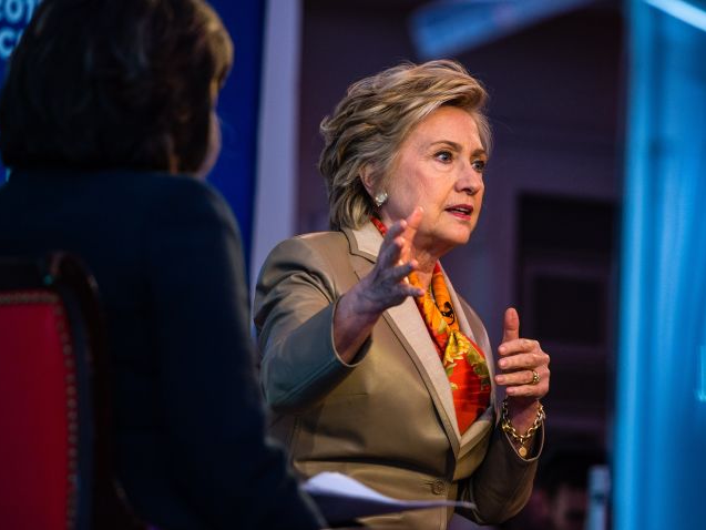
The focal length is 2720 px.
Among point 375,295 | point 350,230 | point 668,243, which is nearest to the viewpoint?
point 375,295

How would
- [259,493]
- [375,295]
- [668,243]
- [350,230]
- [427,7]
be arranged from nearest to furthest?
[259,493], [375,295], [350,230], [668,243], [427,7]

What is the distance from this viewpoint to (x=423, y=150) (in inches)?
196

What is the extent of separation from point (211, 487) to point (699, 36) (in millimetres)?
4315

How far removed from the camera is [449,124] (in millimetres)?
5033

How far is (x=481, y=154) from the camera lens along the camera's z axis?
5138 millimetres

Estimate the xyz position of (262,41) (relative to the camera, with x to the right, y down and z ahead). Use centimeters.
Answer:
(-21, -52, 630)

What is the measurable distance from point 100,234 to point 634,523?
14.2ft

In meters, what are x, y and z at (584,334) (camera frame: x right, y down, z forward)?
(1.38, 0.41, 16.12)

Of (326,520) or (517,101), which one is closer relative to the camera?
(326,520)

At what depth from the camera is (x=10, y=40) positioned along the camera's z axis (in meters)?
5.95

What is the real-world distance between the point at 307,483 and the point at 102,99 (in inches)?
21.0

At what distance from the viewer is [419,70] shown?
16.6 feet

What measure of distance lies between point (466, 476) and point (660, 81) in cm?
252

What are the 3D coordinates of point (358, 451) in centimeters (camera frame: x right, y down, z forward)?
(1, 30, 432)

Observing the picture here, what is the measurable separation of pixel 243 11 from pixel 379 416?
2099mm

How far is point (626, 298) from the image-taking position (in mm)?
7072

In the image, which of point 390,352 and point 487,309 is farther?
point 487,309

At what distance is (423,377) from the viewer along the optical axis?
451 centimetres

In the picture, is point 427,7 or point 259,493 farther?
point 427,7

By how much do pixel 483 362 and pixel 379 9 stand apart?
1008 centimetres

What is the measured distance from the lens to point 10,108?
9.71 feet

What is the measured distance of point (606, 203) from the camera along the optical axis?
1609 cm
